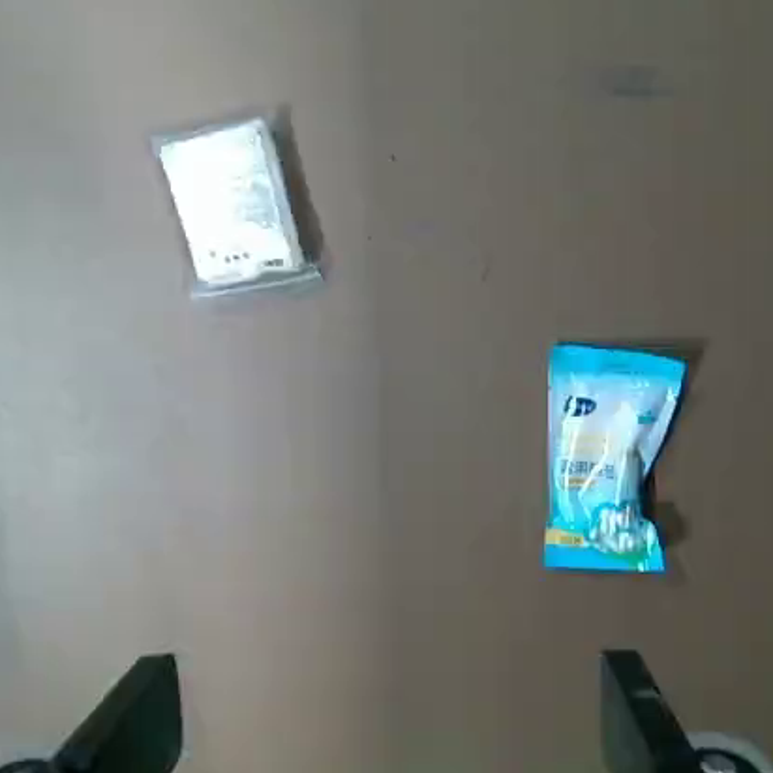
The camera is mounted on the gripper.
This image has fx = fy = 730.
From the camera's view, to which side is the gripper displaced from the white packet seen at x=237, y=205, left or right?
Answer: right
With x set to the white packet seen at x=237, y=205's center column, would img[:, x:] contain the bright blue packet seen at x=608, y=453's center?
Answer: yes
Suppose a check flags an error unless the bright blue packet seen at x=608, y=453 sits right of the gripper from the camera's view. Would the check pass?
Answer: yes
